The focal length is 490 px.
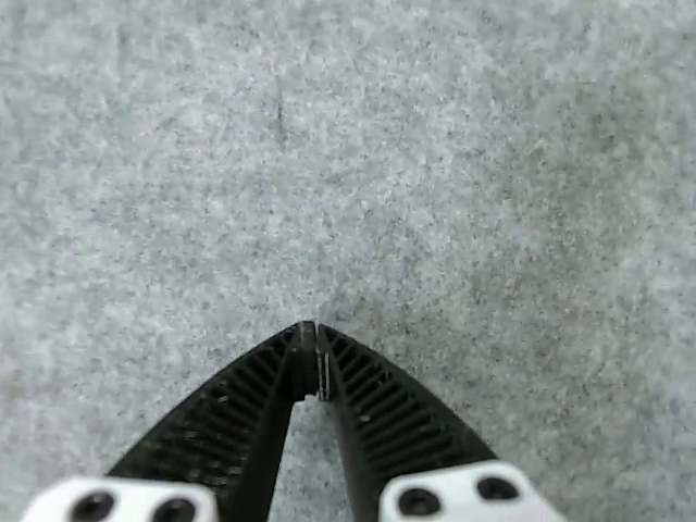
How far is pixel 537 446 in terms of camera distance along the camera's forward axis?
13.3cm

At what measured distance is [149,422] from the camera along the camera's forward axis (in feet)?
0.44

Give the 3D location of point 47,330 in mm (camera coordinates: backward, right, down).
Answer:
(-139, -80, 21)

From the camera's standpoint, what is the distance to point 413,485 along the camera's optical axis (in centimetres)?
7.4

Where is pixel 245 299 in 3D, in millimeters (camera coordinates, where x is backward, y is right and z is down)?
(-139, -25, 13)

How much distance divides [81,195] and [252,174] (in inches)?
1.97

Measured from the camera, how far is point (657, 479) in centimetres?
13.2

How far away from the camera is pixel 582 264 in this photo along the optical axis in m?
0.14

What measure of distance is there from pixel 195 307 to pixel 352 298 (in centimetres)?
4.4

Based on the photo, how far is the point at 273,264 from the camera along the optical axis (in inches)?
5.53

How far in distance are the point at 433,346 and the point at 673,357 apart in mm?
66

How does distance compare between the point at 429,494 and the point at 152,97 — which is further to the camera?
the point at 152,97

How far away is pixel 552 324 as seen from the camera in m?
0.14

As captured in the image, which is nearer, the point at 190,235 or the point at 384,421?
the point at 384,421

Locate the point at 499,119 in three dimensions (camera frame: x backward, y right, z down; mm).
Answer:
(-147, 48, -40)

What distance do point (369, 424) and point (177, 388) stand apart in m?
0.07

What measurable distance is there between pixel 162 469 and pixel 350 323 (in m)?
0.07

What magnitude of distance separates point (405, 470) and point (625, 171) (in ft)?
0.37

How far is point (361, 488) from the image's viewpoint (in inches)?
3.20

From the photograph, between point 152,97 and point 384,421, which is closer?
point 384,421

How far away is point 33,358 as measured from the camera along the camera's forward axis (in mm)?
138
